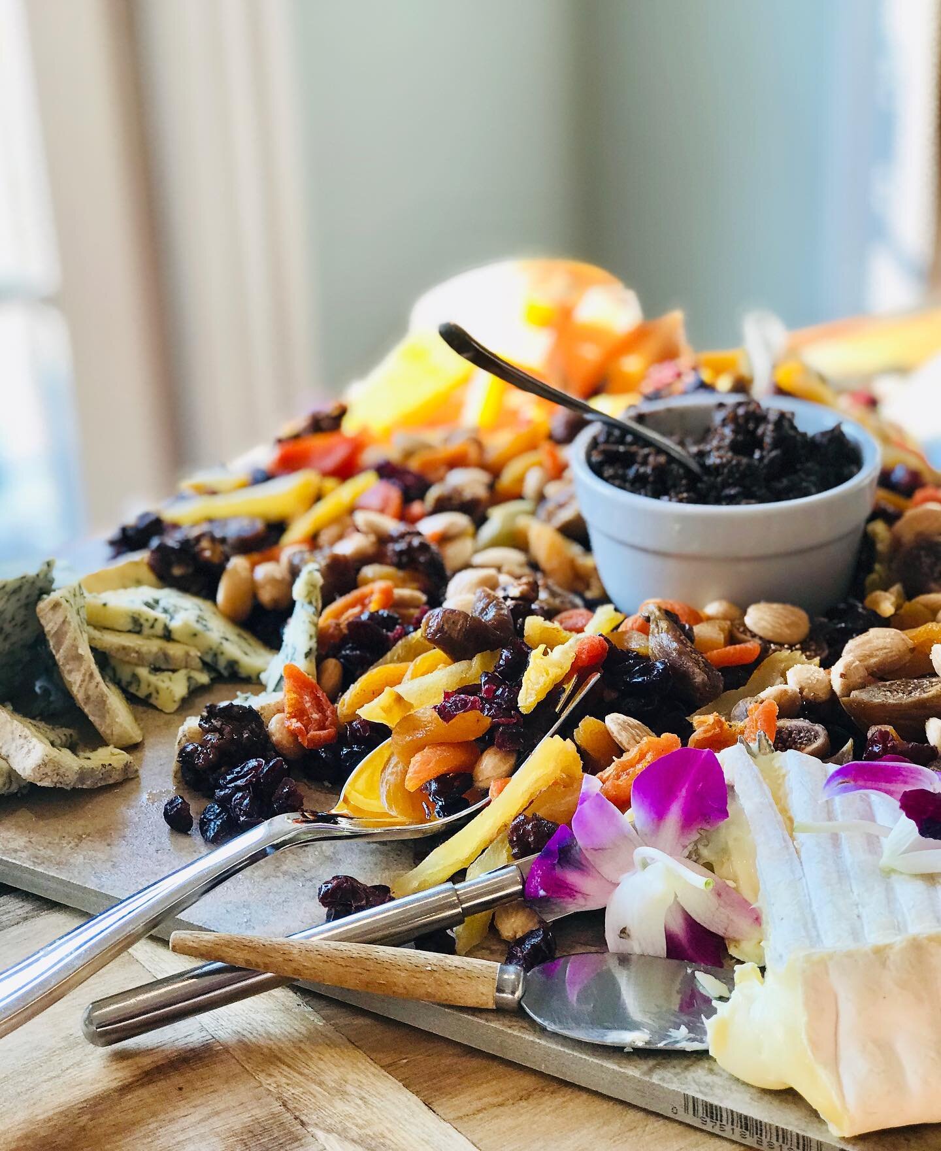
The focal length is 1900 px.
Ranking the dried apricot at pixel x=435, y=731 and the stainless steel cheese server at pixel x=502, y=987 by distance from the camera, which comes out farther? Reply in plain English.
Of the two, the dried apricot at pixel x=435, y=731 and the stainless steel cheese server at pixel x=502, y=987, the farther is the dried apricot.
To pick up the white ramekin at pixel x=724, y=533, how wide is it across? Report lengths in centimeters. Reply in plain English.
The breadth of the white ramekin at pixel x=724, y=533 is about 8.8 centimeters.
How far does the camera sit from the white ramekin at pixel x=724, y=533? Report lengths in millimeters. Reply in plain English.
The white ramekin at pixel x=724, y=533 lies at roughly 596 millimeters from the camera.
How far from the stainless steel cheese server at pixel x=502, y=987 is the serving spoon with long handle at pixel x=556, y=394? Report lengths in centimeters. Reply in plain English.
The Euclidean distance from the serving spoon with long handle at pixel x=556, y=394 to the stainless steel cheese server at pixel x=502, y=987 measures 21.6 centimeters.
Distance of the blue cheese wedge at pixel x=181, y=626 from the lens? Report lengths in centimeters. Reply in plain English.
The distance from the camera to the blue cheese wedge at pixel x=181, y=626 is 62.1 centimeters.
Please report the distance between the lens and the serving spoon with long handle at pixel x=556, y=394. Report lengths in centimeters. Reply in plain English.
The depth of the serving spoon with long handle at pixel x=556, y=394 is 61.2 centimeters.
